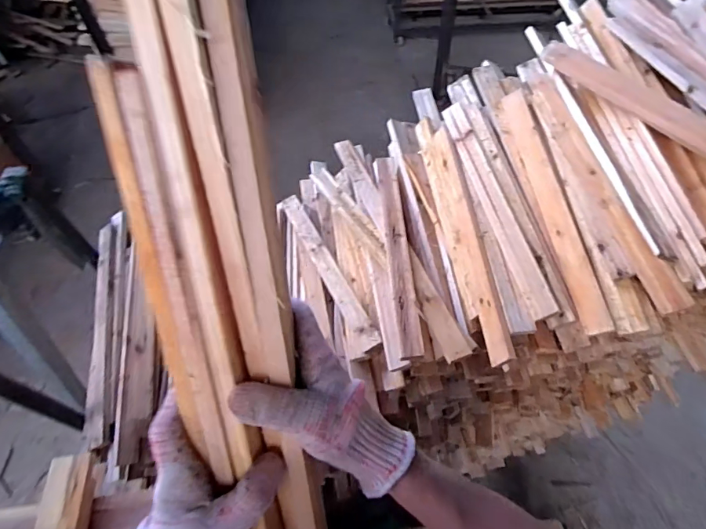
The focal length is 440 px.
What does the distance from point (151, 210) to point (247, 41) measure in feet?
0.388

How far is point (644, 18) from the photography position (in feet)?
2.497

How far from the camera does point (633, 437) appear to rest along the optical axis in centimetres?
182.7

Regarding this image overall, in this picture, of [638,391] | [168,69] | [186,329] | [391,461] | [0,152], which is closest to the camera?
[168,69]

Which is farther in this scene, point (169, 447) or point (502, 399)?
point (502, 399)

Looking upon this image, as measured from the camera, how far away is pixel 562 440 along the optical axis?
1840 millimetres

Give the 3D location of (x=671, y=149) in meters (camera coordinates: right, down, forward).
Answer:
(0.516, -0.188, 0.676)

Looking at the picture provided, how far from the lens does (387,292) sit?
0.812m

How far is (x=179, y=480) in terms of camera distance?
0.311m

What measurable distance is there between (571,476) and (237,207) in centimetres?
205.2

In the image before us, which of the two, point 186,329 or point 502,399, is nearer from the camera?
point 186,329

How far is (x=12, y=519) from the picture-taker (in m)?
0.505

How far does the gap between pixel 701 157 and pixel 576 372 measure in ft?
1.645

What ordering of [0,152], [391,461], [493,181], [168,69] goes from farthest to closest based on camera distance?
[0,152]
[493,181]
[391,461]
[168,69]

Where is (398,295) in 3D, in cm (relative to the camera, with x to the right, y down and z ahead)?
(8.1, 5.4, 77.3)

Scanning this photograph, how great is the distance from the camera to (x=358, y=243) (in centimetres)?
93.9

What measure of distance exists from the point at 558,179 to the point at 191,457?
68.9 cm

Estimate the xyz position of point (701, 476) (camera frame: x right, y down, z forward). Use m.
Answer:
(1.442, 0.872, 1.778)

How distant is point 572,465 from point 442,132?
1.643m

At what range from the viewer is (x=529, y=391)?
0.920 m

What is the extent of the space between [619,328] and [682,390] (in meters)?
1.703

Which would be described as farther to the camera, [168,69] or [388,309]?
[388,309]

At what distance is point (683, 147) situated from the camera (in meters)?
0.669
